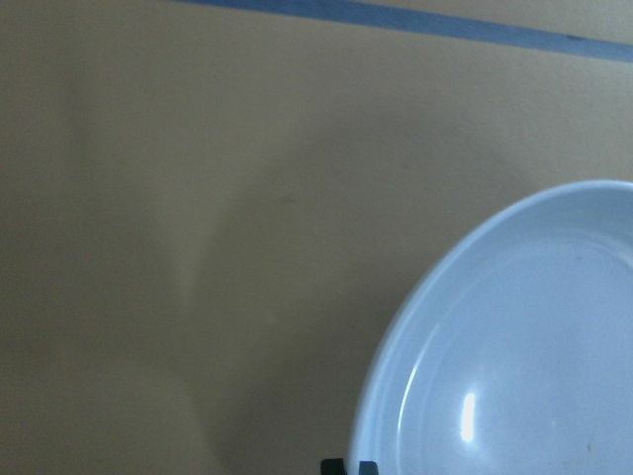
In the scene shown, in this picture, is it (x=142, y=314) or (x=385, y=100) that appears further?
(x=385, y=100)

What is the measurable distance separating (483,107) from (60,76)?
18.5 centimetres

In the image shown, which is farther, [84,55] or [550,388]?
[550,388]

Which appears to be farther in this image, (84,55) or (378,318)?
(378,318)

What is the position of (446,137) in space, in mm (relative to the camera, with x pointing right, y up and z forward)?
(62, 50, 222)

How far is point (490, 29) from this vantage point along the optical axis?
0.225 meters

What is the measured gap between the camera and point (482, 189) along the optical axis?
0.232 meters

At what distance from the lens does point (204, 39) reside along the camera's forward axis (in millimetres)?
180

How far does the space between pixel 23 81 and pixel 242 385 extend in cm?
14.1

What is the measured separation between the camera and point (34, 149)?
6.41 inches

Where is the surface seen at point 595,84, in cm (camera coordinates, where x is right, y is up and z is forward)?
(15.4, 8.6, 25.3)

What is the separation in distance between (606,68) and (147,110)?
0.800 feet

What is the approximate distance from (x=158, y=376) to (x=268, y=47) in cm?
14.0

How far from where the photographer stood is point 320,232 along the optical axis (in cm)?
20.3

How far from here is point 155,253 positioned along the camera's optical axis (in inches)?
7.08

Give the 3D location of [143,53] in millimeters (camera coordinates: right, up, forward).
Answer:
(-65, 70, 173)

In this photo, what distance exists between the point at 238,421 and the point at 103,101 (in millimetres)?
139

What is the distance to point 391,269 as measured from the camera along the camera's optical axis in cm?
21.5

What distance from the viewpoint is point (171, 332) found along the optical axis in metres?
0.183

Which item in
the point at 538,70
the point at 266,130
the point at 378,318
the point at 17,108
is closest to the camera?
the point at 17,108

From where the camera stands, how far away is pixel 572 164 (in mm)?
252

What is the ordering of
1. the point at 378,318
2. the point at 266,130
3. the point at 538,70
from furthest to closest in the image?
1. the point at 538,70
2. the point at 378,318
3. the point at 266,130
